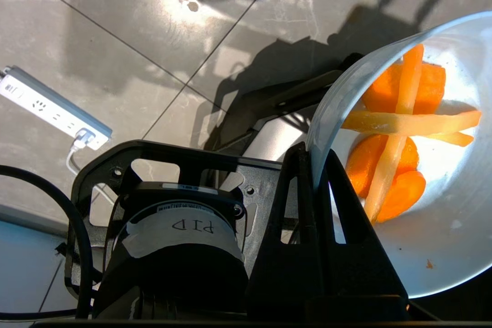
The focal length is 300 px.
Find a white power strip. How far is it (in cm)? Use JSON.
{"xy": [20, 88], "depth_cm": 57.2}
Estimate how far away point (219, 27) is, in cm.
58.8
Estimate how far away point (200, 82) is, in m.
0.655
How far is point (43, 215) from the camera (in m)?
0.857
